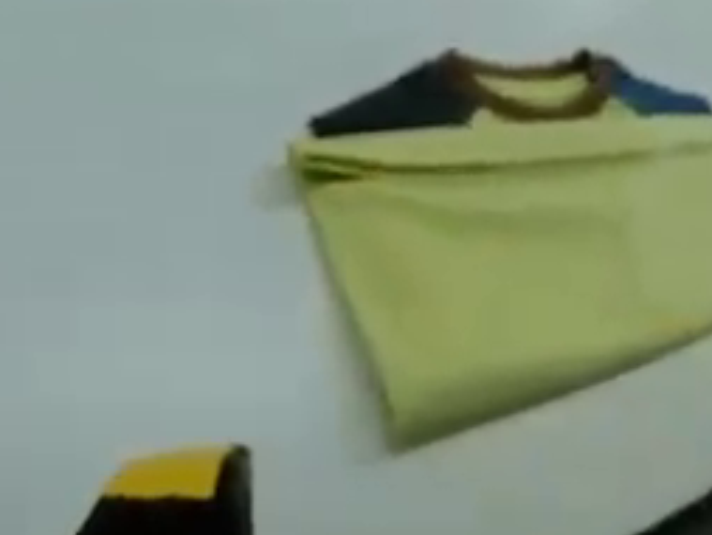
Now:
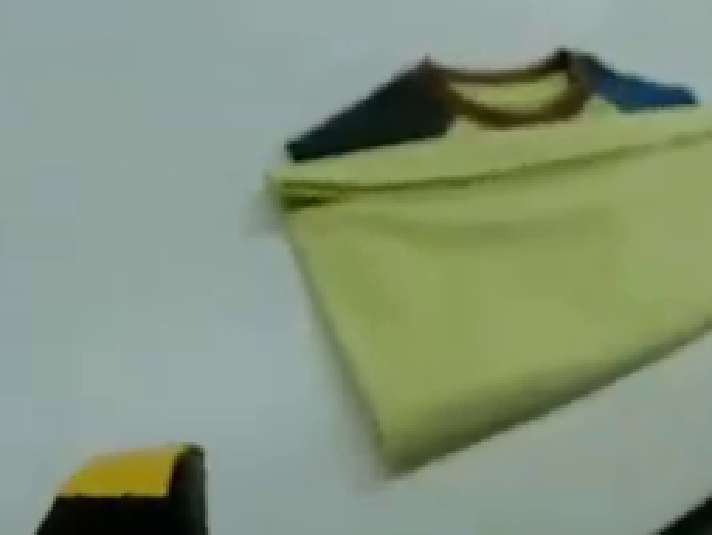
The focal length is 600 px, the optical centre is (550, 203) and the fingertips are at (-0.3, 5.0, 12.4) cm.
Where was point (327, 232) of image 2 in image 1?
[347, 209]
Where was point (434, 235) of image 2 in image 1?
[454, 219]
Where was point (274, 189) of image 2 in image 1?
[296, 162]
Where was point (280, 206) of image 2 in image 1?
[300, 180]
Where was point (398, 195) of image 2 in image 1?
[419, 178]
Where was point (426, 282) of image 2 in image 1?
[444, 266]
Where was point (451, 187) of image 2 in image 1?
[471, 174]
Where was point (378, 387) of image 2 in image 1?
[390, 364]
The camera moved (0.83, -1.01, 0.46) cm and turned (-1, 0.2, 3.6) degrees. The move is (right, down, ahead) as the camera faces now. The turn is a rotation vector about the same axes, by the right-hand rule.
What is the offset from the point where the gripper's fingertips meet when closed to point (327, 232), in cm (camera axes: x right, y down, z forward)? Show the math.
Same point in image 1: (347, 209)
Lens distortion: small
Corrected for the turn = (347, 209) rotated by (1, -0.2, -3.6) degrees = (345, 211)
Parallax in y = 211 - 232 = -21 px
Pixels from centre = 211 - 203 = 8 px
Depth = (focal length * move down - pixels from centre * move ahead) / parallax = (600 * (-1.01) - 8 * 0.46) / (-21) = (-606 - 3.68) / (-21) = -609.68 / (-21) = 29.0 cm
Right of the camera ≈ -11.3 cm
Down from the camera ≈ 1.5 cm
From the fingertips = (right, down, depth) - fingertips = (-11.3, 1.5, 29.0) - (-0.3, 5.0, 12.4) = (-11.0, -3.5, 16.6) cm
Would closing now pinch that exact spot? no
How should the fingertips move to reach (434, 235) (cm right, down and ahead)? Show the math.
Same point in image 1: (454, 219)
Lens distortion: small
Corrected for the turn = (454, 219) rotated by (1, -0.2, -3.6) degrees = (453, 215)
Parallax in y = 215 - 235 = -20 px
Pixels from centre = 215 - 203 = 12 px
Depth = (focal length * move down - pixels from centre * move ahead) / parallax = (600 * (-1.01) - 12 * 0.46) / (-20) = (-606 - 5.52) / (-20) = -611.52 / (-20) = 30.6 cm
Right of the camera = (x - centre x) * depth / focal length = (434 - 550) * 30.6 / 600 = -5.9 cm
Down from the camera = (y - centre y) * depth / focal length = (235 - 203) * 30.6 / 600 = 1.6 cm
From the fingertips = (right, down, depth) - fingertips = (-5.9, 1.6, 30.6) - (-0.3, 5.0, 12.4) = (-5.6, -3.4, 18.2) cm
Would closing now pinch that exact spot? no
